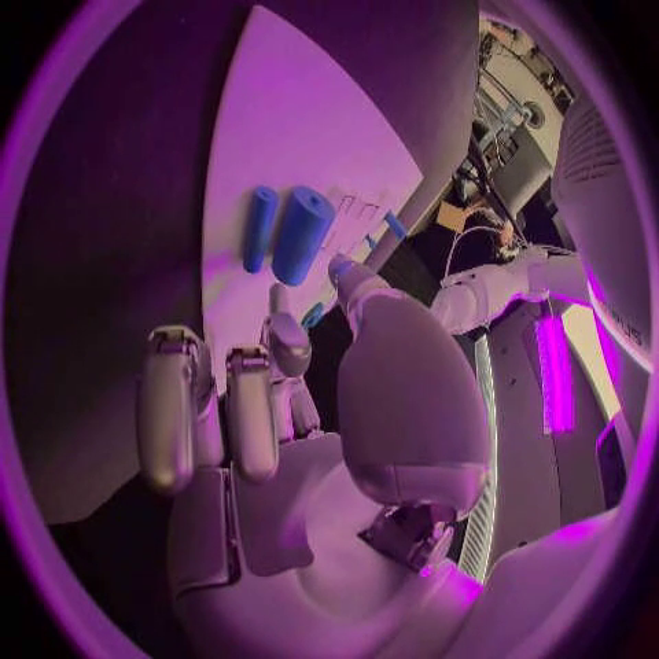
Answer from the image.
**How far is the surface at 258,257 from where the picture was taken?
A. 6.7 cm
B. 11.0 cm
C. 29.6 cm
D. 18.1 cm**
B

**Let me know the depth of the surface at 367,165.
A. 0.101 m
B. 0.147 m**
B

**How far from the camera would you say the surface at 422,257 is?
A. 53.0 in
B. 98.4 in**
B

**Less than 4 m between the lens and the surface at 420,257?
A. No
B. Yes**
B

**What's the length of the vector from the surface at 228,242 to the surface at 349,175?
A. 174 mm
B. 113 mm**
B

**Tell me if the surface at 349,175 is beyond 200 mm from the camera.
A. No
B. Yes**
A

